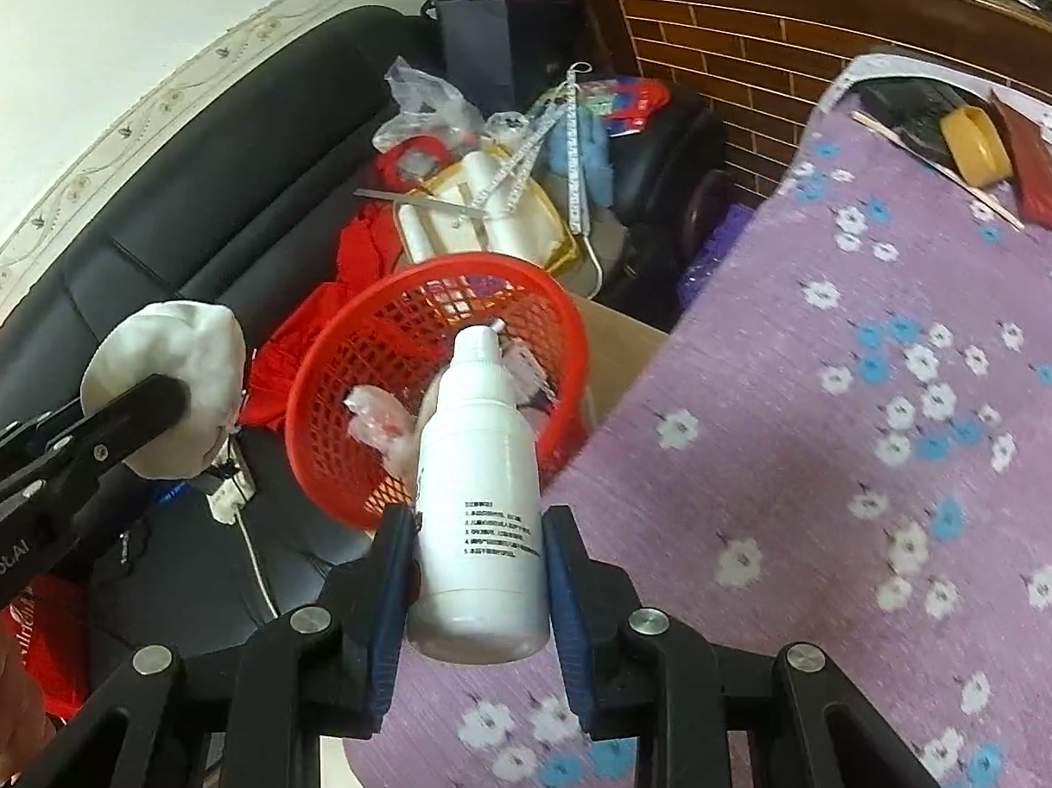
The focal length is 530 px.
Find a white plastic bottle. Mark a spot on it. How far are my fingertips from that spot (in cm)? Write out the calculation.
Where the fingertips would meet: at (476, 527), depth: about 12.9 cm
White plastic bottle: at (483, 585), depth: about 9.5 cm
Forward = object depth - fingertip depth = 9.5 - 12.9 = -3.4 cm
Right of the fingertips: about 0.1 cm
Down from the fingertips: about 0.2 cm
Total distance = sqrt(forward^2 + right^2 + down^2) = sqrt((-3.4)^2 + 0.1^2 + 0.2^2) = 3.4 cm
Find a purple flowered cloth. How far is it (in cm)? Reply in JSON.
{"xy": [891, 445], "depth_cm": 21.8}
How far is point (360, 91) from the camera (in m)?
1.011
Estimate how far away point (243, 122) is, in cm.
94.4
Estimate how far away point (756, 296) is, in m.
0.304
